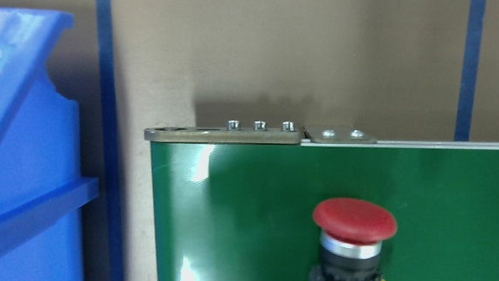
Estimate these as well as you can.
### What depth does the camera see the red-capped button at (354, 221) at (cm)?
21.3 centimetres

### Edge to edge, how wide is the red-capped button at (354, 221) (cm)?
2.5 centimetres

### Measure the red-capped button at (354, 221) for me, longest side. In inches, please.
1.8 inches

